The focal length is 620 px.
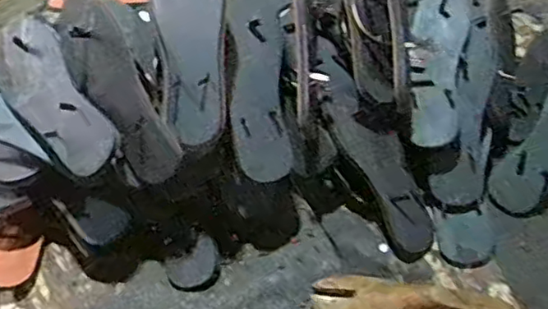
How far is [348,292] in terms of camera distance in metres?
0.779

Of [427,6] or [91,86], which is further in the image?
[427,6]

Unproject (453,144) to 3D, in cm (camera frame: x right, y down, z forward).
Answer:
(23.5, -1.3, 81.1)

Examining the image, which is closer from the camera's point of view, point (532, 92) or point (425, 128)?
point (425, 128)

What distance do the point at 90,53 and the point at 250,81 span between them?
0.196m

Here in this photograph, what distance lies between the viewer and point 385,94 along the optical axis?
79.1cm

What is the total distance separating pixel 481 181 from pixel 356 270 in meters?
0.202

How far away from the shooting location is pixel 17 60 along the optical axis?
2.592 ft

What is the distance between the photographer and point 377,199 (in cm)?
82.1

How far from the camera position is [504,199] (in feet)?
2.877

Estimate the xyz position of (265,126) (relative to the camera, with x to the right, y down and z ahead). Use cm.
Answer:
(-1.0, -3.5, 79.4)

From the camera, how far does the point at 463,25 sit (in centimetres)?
83.2

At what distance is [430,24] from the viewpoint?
83.9 centimetres

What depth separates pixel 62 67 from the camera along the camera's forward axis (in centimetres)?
76.9

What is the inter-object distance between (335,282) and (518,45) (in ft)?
1.654

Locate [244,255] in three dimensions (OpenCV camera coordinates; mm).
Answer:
(-40, 137, 844)

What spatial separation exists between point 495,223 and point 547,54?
11.86 inches

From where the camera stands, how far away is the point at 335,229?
85.7cm

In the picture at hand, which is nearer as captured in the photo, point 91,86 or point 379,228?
point 91,86

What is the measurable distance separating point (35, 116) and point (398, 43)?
462 millimetres

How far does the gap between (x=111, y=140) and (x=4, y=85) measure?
0.614 ft
